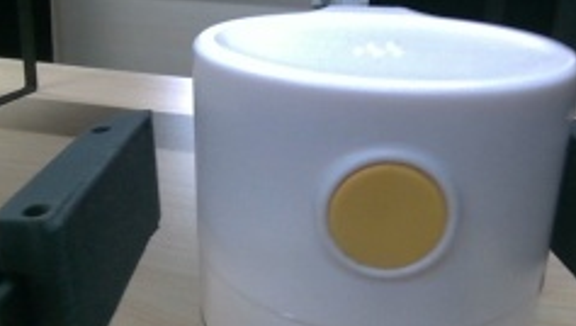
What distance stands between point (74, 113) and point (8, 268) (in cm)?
46.7

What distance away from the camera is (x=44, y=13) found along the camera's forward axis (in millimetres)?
1427

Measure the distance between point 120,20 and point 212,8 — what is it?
334mm

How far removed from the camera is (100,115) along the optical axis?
0.493 metres

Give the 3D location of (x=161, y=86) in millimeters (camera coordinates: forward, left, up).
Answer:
(592, 142, 87)

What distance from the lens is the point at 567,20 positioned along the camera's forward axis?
0.128 metres

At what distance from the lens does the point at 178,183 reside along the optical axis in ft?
1.215

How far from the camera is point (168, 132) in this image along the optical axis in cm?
46.1

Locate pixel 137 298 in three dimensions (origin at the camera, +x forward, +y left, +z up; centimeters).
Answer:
(25.6, 7.0, -6.3)

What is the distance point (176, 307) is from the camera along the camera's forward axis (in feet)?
0.822

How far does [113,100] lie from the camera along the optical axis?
53.7cm

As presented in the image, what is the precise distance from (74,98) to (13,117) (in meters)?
0.070

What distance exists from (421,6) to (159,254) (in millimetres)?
727

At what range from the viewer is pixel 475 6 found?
2.715 ft

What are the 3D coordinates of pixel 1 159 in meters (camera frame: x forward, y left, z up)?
(0.394, 0.211, 0.003)

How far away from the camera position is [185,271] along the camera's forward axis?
27.6 centimetres
